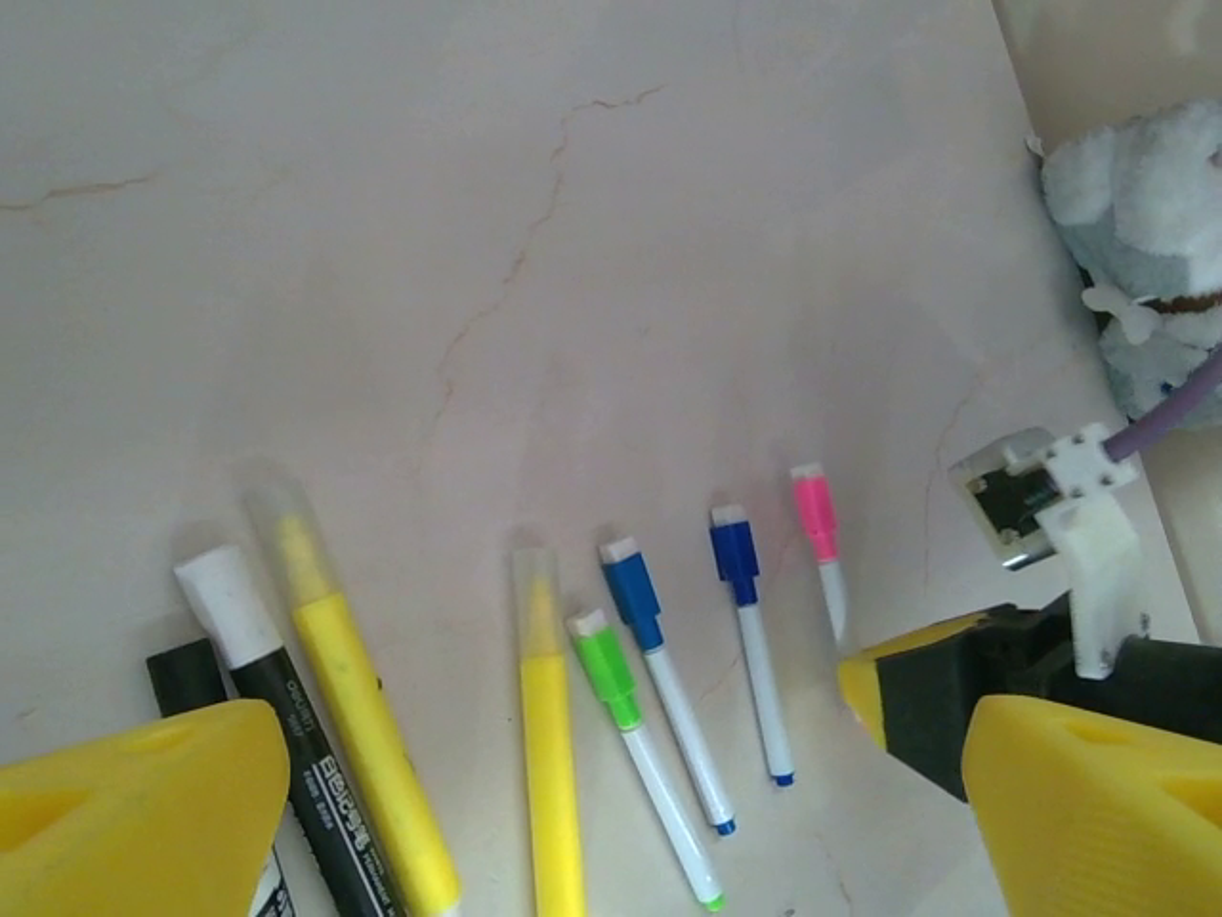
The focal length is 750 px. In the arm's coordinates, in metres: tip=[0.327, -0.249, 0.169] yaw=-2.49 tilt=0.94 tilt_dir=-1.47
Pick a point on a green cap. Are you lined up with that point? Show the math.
Green cap: at (596, 640)
Where the gripper would land, going straight down: (326, 721)
Error right in the picture ≈ 0.087 m
Error up in the picture ≈ 0.024 m
Picture right, in the arm's axes = (cos(yaw), sin(yaw)) = (cos(-2.49), sin(-2.49)) = (-0.795, -0.606)
Picture up, in the arm's axes = (-sin(yaw), cos(yaw)) = (0.606, -0.795)
Move = error right · picture right + error up · picture up = 0.087 · (-0.795, -0.606) + 0.024 · (0.606, -0.795) = (-0.055, -0.072) m
New position = tip + move = (0.327, -0.249) + (-0.055, -0.072) = (0.272, -0.321) m
Length of the move = √((-0.055)² + (-0.072)²) = 0.091 m
Lined up (within 0.02 m)? 0.091 ≥ 0.02, so no
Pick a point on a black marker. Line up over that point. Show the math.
Black marker: at (218, 583)
Where the gripper would land, going straight down: (326, 721)
Error right in the picture ≈ -0.032 m
Error up in the picture ≈ 0.034 m
Picture right, in the arm's axes = (cos(yaw), sin(yaw)) = (cos(-2.49), sin(-2.49)) = (-0.795, -0.606)
Picture up, in the arm's axes = (-sin(yaw), cos(yaw)) = (0.606, -0.795)
Move = error right · picture right + error up · picture up = -0.032 · (-0.795, -0.606) + 0.034 · (0.606, -0.795) = (0.046, -0.008) m
New position = tip + move = (0.327, -0.249) + (0.046, -0.008) = (0.373, -0.257) m
Length of the move = √(0.046² + (-0.008)²) = 0.047 m
Already lined up (within 0.02 m)? 0.047 ≥ 0.02, so no
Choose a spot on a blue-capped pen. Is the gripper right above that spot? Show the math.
Blue-capped pen: at (728, 530)
Where the gripper would land, going straight down: (326, 721)
Error right in the picture ≈ 0.151 m
Error up in the picture ≈ 0.070 m
Picture right, in the arm's axes = (cos(yaw), sin(yaw)) = (cos(-2.49), sin(-2.49)) = (-0.795, -0.606)
Picture up, in the arm's axes = (-sin(yaw), cos(yaw)) = (0.606, -0.795)
Move = error right · picture right + error up · picture up = 0.151 · (-0.795, -0.606) + 0.070 · (0.606, -0.795) = (-0.078, -0.147) m
New position = tip + move = (0.327, -0.249) + (-0.078, -0.147) = (0.249, -0.396) m
Length of the move = √((-0.078)² + (-0.147)²) = 0.166 m
Lined up (within 0.02 m)? 0.166 ≥ 0.02, so no
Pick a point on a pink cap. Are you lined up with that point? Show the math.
Pink cap: at (812, 495)
Where the gripper would land, going straight down: (326, 721)
Error right in the picture ≈ 0.200 m
Error up in the picture ≈ 0.090 m
Picture right, in the arm's axes = (cos(yaw), sin(yaw)) = (cos(-2.49), sin(-2.49)) = (-0.795, -0.606)
Picture up, in the arm's axes = (-sin(yaw), cos(yaw)) = (0.606, -0.795)
Move = error right · picture right + error up · picture up = 0.200 · (-0.795, -0.606) + 0.090 · (0.606, -0.795) = (-0.104, -0.193) m
New position = tip + move = (0.327, -0.249) + (-0.104, -0.193) = (0.223, -0.442) m
Length of the move = √((-0.104)² + (-0.193)²) = 0.219 m
Lined up (within 0.02 m)? 0.219 ≥ 0.02, so no
